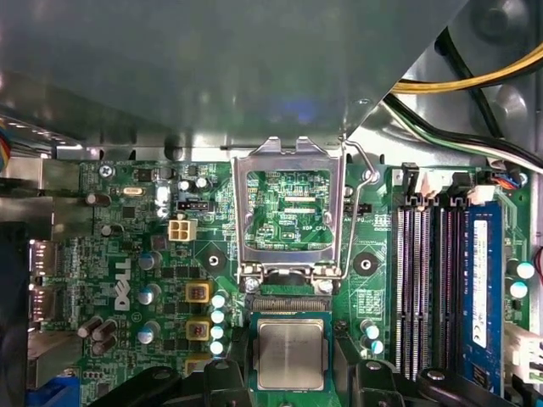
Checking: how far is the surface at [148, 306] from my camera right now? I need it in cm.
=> The depth is 16.9cm.
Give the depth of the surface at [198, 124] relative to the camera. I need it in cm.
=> I'd estimate 13.1cm.
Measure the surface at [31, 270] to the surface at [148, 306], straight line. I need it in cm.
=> About 6.0cm, straight-line.
